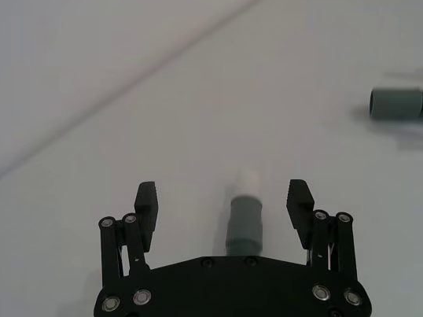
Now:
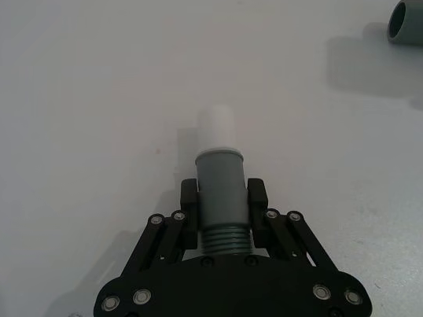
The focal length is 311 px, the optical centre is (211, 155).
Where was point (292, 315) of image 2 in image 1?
on the gripper
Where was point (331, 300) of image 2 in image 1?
on the gripper
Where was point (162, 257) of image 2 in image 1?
on the gripper
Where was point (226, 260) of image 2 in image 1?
on the gripper
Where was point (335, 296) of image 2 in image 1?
on the gripper
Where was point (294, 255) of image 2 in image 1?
on the gripper
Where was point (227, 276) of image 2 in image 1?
on the gripper
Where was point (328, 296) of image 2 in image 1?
on the gripper
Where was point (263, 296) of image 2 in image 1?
on the gripper
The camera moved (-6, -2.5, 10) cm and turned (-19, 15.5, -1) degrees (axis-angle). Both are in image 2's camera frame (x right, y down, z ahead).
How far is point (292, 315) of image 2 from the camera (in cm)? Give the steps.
Same point in image 1: it moves with the camera, so can't triangulate
Depth ≈ 9.1 cm
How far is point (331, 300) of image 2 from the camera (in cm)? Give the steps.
Same point in image 1: it moves with the camera, so can't triangulate
Depth ≈ 9.4 cm
